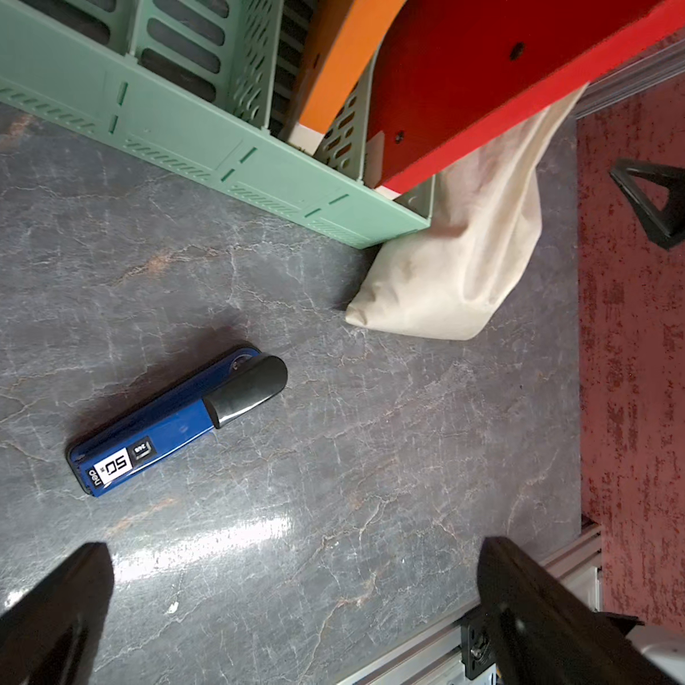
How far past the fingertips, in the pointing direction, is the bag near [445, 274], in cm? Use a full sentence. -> The fingertips would draw even with the bag near [445, 274] after a forward move of 25.5 cm.
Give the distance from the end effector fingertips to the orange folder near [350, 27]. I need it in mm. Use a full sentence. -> The separation between the fingertips and the orange folder near [350, 27] measures 207 mm.
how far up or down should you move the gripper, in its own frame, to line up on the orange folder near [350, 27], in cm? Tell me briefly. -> Move 12.9 cm up.
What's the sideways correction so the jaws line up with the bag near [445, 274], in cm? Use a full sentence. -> In the left-right direction, the bag near [445, 274] is displaced from the claw by 12.9 cm right.
